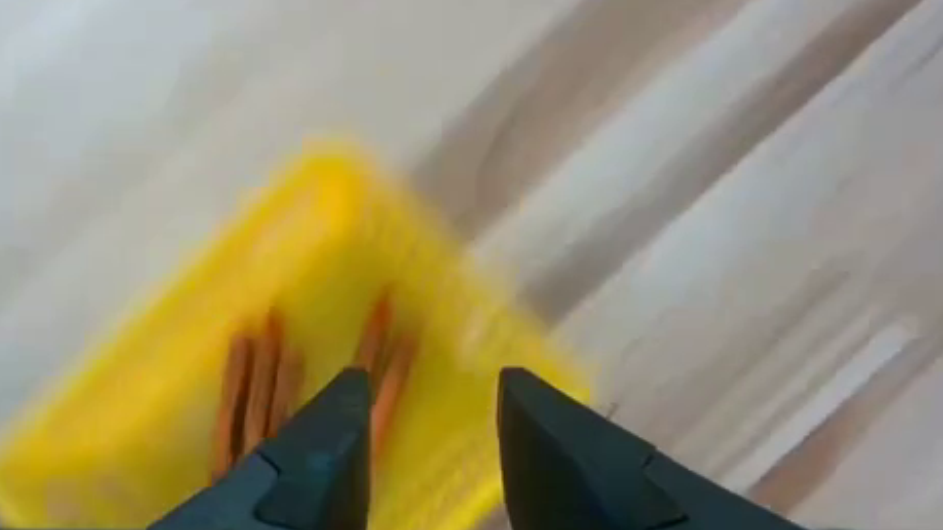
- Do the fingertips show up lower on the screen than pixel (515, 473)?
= no
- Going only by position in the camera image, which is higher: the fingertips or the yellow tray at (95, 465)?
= the fingertips
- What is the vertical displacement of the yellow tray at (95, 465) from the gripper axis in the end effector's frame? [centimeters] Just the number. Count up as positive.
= -8.3
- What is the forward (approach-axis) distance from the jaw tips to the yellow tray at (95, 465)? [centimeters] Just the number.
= 10.1
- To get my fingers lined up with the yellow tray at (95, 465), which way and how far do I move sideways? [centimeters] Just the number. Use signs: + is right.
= -11.1
